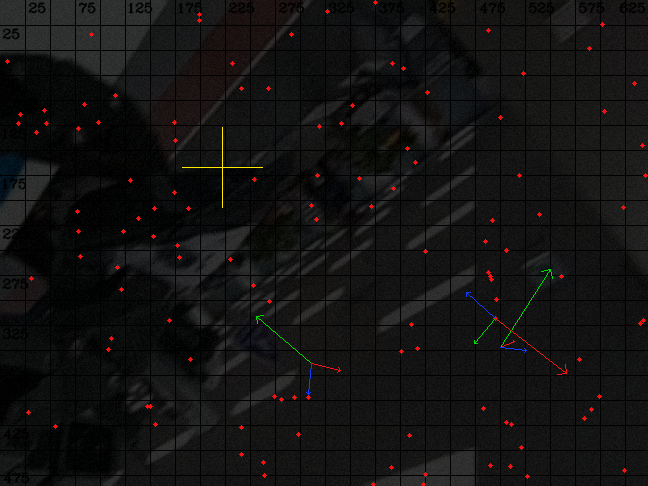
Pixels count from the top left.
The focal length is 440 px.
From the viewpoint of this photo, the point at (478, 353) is 3.19 m away.
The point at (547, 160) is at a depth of 5.89 m.
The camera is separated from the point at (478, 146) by 10.10 m.
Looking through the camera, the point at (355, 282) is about 7.36 m away.
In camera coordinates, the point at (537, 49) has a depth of 1.92 m.
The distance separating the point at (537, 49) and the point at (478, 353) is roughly 2.09 m.
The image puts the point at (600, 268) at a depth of 3.04 m.
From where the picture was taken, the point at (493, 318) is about 3.45 m away.
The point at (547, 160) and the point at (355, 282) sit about 3.36 m from each other.
